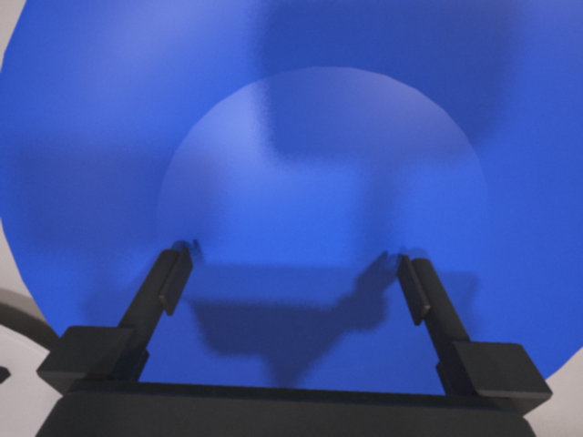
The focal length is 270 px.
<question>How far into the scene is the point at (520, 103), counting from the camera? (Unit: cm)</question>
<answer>Its depth is about 9.8 cm.</answer>
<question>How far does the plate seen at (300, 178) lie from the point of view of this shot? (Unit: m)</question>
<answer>The depth is 0.115 m.</answer>
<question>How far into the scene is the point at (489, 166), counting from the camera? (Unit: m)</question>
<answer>Around 0.111 m.</answer>
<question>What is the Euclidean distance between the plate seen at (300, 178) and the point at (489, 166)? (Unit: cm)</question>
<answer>About 7.8 cm, straight-line.</answer>
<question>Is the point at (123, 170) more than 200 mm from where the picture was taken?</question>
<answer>No</answer>
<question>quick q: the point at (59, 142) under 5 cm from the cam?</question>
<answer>No</answer>
